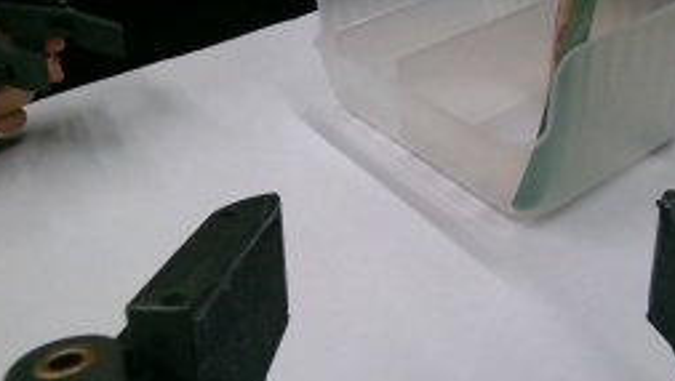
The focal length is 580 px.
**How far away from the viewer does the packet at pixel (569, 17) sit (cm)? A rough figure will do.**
23 centimeters.

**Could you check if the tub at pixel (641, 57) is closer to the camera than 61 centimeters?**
Yep.

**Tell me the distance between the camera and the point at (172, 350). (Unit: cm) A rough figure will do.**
Close to 7 centimeters.

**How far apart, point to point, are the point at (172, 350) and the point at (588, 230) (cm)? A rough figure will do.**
I get 24 centimeters.

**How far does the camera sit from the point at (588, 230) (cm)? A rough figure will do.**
Close to 27 centimeters.

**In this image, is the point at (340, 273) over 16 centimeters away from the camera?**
Yep.

